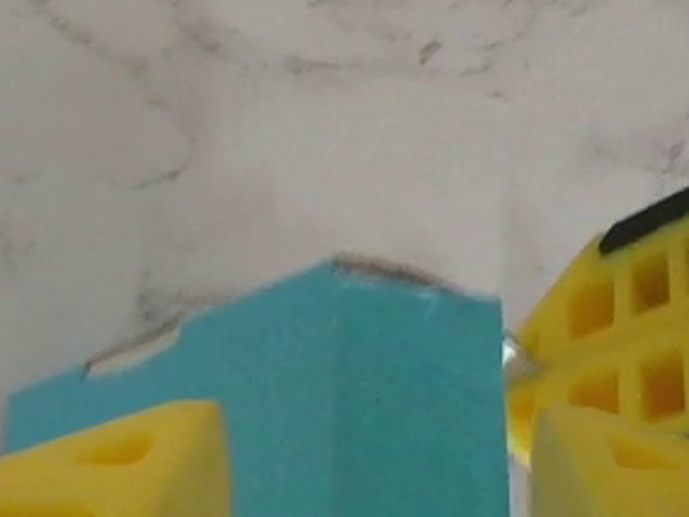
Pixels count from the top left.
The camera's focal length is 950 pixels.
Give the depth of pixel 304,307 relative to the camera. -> about 14.0 centimetres
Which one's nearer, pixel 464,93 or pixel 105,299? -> pixel 105,299
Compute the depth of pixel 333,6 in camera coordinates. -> about 32.5 centimetres
